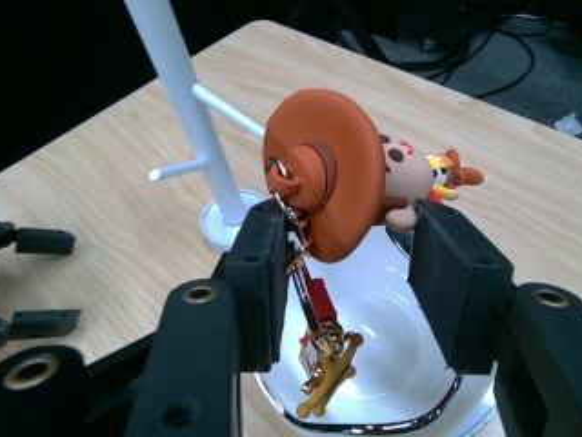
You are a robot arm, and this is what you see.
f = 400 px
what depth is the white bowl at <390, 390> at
In camera coordinates, the white bowl at <390, 390> has a depth of 22.4 cm.
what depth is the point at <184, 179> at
In camera coordinates, the point at <184, 179> has a depth of 39.0 cm.
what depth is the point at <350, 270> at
In camera coordinates, the point at <350, 270> has a depth of 25.2 cm.
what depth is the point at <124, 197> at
In camera coordinates, the point at <124, 197> has a depth of 39.0 cm.
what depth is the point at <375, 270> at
In camera coordinates, the point at <375, 270> has a depth of 24.9 cm.
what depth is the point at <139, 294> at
In camera coordinates, the point at <139, 294> has a depth of 32.1 cm.
